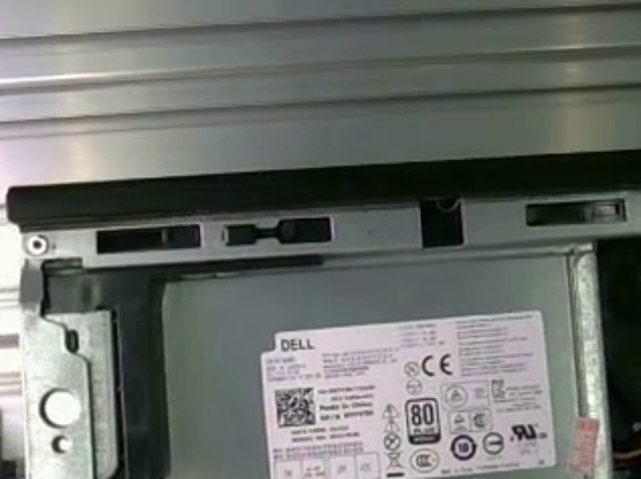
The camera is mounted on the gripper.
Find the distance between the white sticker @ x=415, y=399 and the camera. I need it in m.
0.22
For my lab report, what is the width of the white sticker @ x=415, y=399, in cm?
4
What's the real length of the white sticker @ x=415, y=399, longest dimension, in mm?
77
